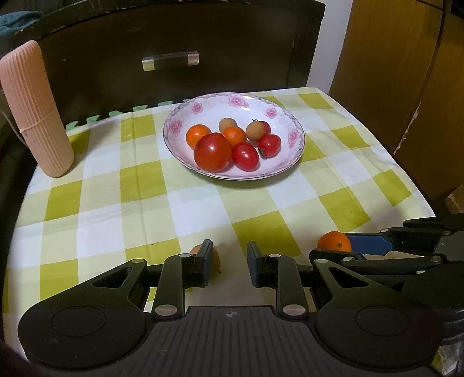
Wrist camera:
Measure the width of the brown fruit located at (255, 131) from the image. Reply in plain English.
The real width of the brown fruit located at (255, 131) is roughly 22 mm.
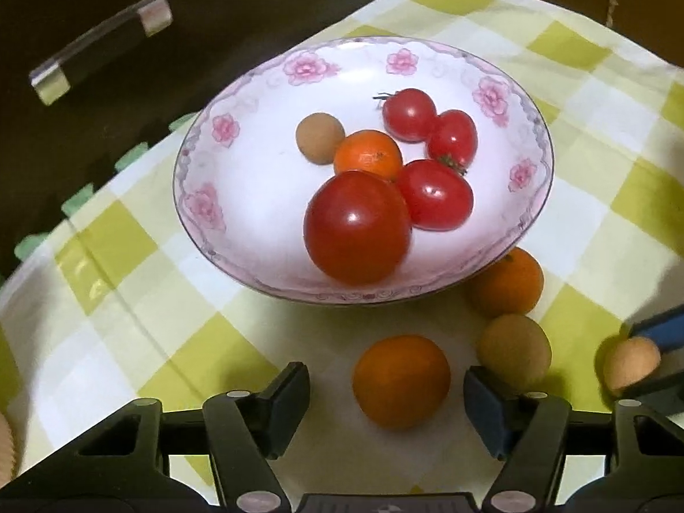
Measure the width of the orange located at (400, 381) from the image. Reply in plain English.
The real width of the orange located at (400, 381) is roughly 33 mm.
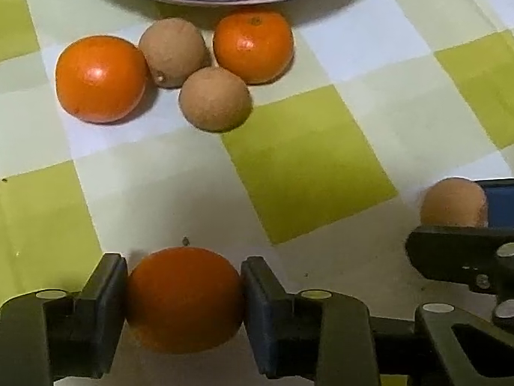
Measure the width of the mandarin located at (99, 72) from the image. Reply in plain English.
The real width of the mandarin located at (99, 72) is roughly 33 mm.
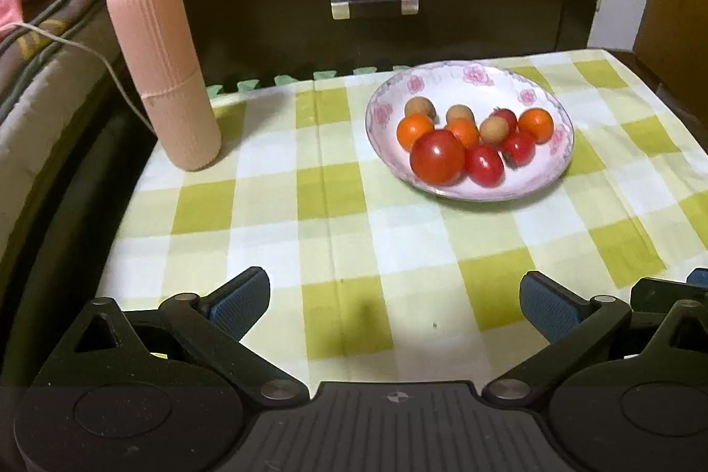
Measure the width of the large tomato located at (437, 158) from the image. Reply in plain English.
The real width of the large tomato located at (437, 158) is roughly 41 mm.
